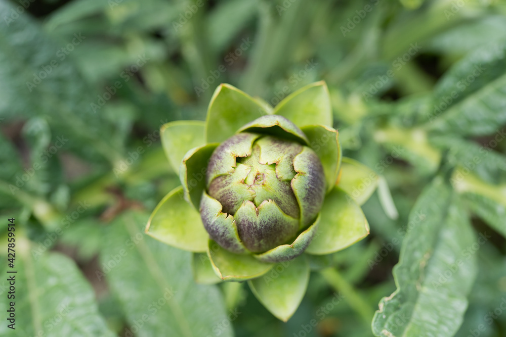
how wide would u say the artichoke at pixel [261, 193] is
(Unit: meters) 0.080 meters
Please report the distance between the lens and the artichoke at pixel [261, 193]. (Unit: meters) 0.252 meters
